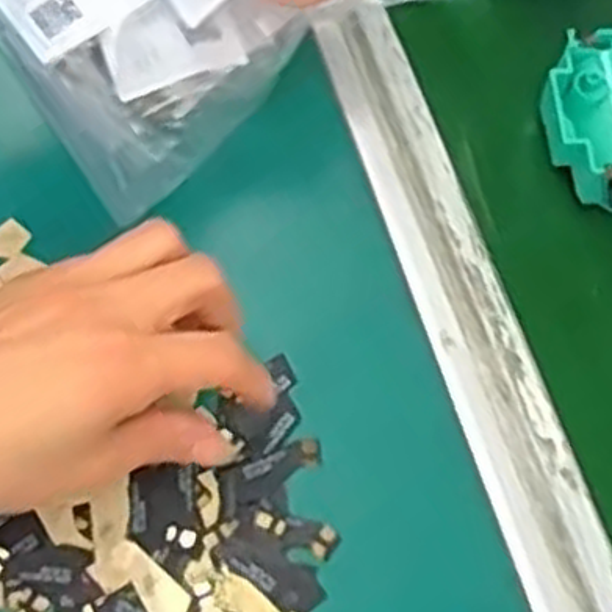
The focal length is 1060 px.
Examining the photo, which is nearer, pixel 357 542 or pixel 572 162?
pixel 357 542

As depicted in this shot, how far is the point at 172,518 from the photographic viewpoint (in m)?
0.40

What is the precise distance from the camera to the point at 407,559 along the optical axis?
40.3 cm

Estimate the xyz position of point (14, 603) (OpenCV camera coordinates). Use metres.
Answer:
(-0.104, 0.105, 0.388)

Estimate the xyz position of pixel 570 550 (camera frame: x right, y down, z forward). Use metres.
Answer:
(0.099, 0.091, 0.408)

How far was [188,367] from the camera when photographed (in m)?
0.35

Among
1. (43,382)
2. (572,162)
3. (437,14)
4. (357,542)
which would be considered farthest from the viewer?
(437,14)

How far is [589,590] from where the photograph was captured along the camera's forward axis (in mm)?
402

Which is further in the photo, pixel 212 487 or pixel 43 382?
pixel 212 487

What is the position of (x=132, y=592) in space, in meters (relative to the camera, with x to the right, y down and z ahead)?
(-0.062, 0.102, 0.390)

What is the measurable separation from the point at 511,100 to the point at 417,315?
0.392 feet

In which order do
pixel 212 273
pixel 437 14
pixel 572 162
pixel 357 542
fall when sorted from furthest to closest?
pixel 437 14 > pixel 572 162 > pixel 357 542 > pixel 212 273

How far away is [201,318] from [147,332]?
0.03 m

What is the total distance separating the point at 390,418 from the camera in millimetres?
420

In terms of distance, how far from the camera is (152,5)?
1.483ft

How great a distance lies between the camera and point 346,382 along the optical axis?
42.5 cm

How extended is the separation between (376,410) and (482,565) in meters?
0.07

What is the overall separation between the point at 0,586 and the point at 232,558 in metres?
0.08

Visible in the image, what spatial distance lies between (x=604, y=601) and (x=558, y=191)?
0.562 ft

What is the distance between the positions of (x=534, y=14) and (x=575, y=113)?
0.08 m

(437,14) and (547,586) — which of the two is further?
(437,14)

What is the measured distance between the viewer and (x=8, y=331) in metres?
0.34

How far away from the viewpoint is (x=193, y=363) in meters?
0.35
